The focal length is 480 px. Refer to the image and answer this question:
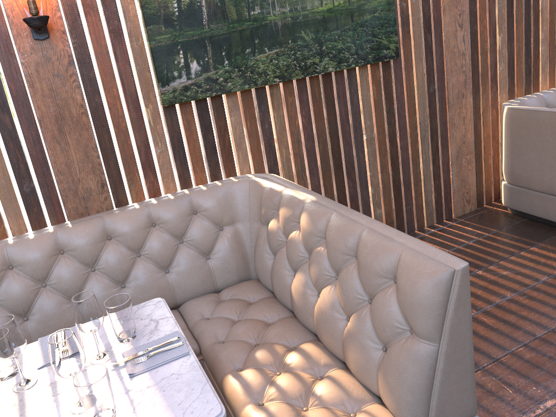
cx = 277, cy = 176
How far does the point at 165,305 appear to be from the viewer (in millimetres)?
1929

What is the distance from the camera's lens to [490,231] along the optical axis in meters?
3.58

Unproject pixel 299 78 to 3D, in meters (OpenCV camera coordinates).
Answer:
(0.13, -0.61, 3.00)

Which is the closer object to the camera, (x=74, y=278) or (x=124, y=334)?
(x=124, y=334)

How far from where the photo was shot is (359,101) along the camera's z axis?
3298 millimetres

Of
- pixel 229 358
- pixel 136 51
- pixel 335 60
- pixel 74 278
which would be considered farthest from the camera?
pixel 335 60

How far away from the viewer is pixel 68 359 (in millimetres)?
1353

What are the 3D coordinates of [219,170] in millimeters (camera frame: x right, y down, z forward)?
(-363, -33, 2962)

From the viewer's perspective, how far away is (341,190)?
11.1ft

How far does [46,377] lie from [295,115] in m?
2.05

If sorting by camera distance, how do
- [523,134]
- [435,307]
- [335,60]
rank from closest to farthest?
[435,307] < [335,60] < [523,134]

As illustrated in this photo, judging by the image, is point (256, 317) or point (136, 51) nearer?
point (256, 317)

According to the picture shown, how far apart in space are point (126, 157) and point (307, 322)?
4.45 ft

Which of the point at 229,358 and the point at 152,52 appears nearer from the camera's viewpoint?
the point at 229,358

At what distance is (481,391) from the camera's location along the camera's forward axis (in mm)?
2124

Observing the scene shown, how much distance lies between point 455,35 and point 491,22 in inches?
14.7

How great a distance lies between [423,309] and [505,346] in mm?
1142

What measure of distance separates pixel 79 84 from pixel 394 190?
7.42 ft

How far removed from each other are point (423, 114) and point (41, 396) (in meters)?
2.97

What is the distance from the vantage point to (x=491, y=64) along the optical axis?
12.3 ft

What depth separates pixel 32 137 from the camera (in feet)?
8.18

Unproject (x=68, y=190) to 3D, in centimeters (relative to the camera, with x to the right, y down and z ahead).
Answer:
(-114, 8, 261)

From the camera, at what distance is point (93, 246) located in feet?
8.19
